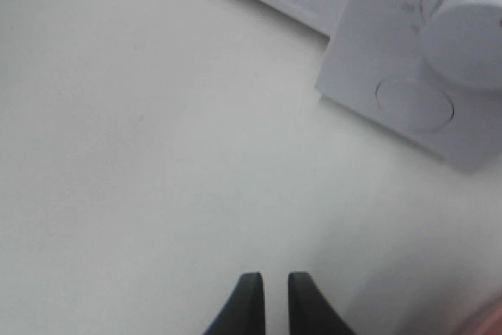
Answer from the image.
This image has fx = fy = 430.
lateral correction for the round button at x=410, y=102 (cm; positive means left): -6.2
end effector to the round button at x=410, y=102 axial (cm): 8.6
